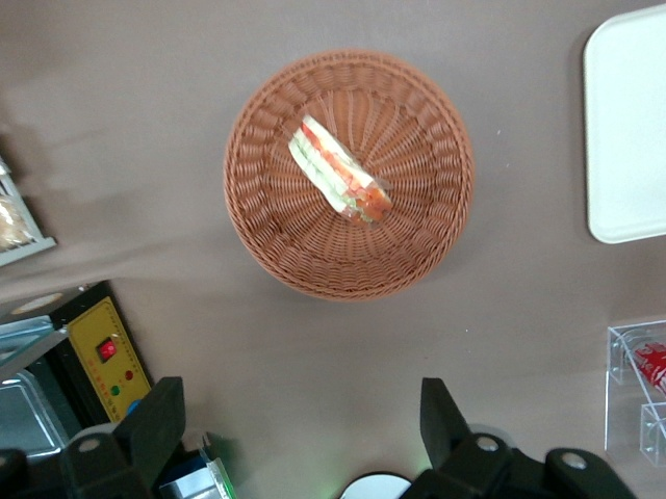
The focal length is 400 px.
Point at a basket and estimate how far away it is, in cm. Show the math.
Pixel: (396, 122)
Edge pixels: (349, 50), (349, 299)
Size in the image = 299 - 50 = 249 px
True size ≈ 28.9 cm
Distance from the camera = focal length · true size / size in the image = 400 · 28.9 / 249 = 46.4 cm
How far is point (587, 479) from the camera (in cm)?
8.9
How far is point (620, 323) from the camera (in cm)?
56.9
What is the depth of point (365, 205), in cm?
42.0
